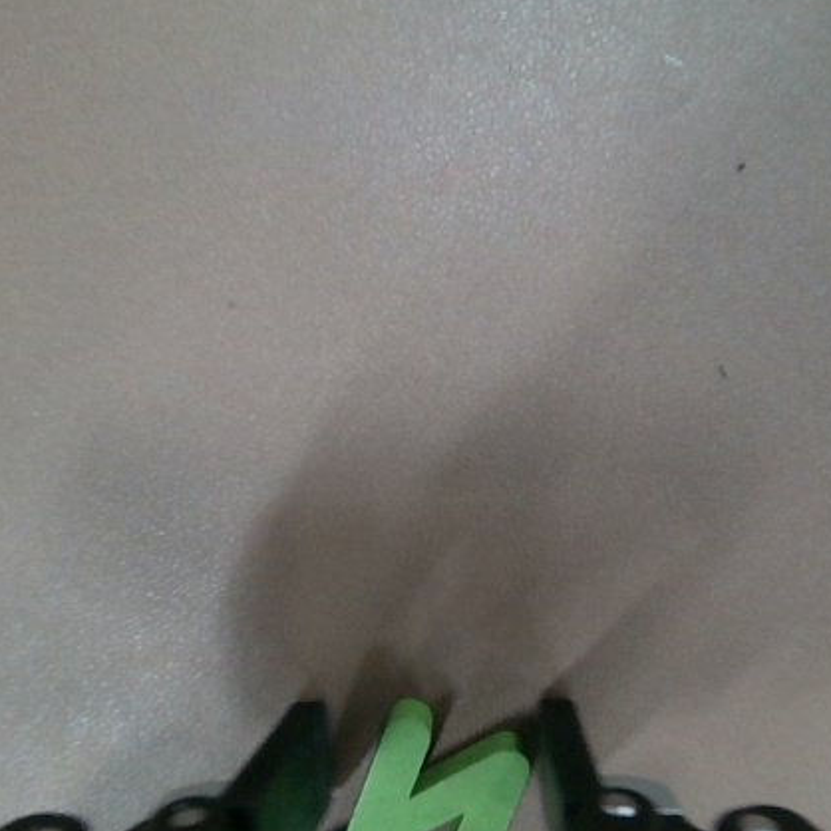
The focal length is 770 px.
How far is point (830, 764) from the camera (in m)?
0.16
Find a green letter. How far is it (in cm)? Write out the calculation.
Pixel: (478, 784)
Endpoints: (370, 768), (510, 819)
Apparent size = √((510 − 370)² + (819 − 768)²) = 149 px
Physical size ≈ 2.9 cm
Distance = focal length × physical size ÷ apparent size = 770 × 2.9 ÷ 149 = 15.0 cm
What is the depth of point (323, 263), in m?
0.14
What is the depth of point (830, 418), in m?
0.14
